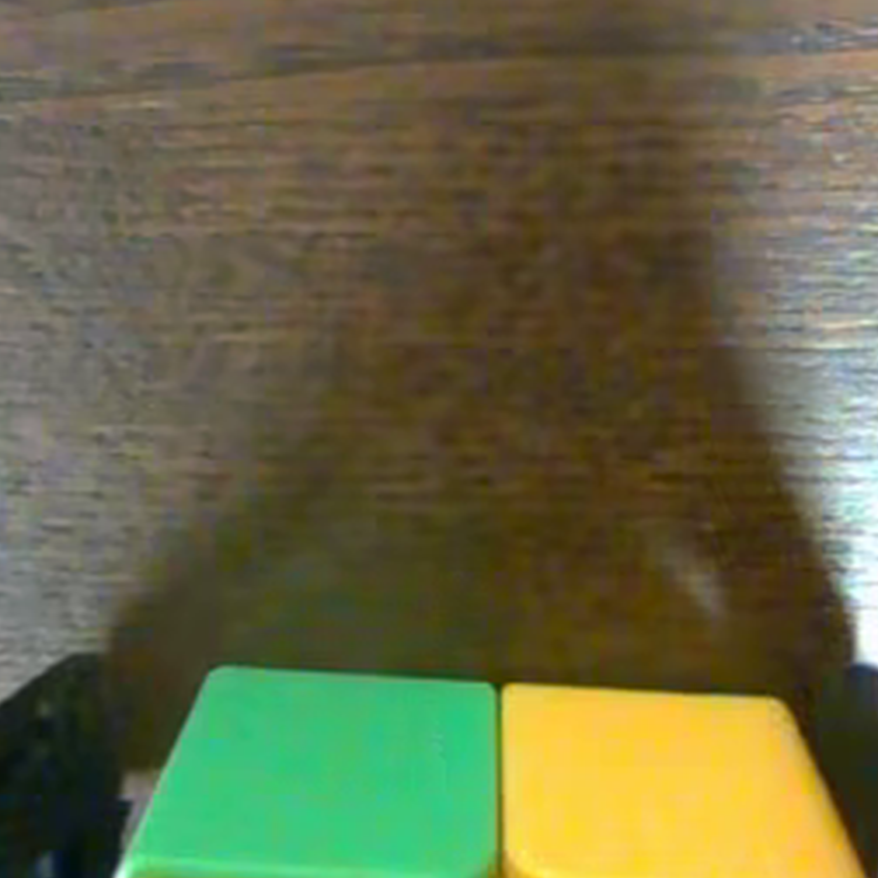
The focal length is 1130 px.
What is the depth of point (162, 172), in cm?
8.7
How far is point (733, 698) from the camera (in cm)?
9.4
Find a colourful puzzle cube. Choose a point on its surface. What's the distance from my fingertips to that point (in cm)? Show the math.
Where the fingertips would meet: pixel (475, 717), depth ~ 9.5 cm
Colourful puzzle cube: pixel (329, 778), depth ~ 7.8 cm
Ahead = object depth - fingertip depth = 7.8 - 9.5 = -1.7 cm
Right of the fingertips ~ -1.0 cm
Down from the fingertips ~ -0.2 cm
Straight-line distance = sqrt(ahead**2 + right**2 + down**2) = sqrt((-1.7)**2 + (-1.0)**2 + (-0.2)**2) = 2.0 cm
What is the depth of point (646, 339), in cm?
8.9
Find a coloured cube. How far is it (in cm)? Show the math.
Pixel: (670, 806)
Opposite edges: (508, 793), (832, 800)
Apparent size = sqrt((832 - 508)**2 + (800 - 793)**2) = 324 px
Real size ~ 2.4 cm
Distance = focal length * real size / apparent size = 1130 * 2.4 / 324 = 8.4 cm
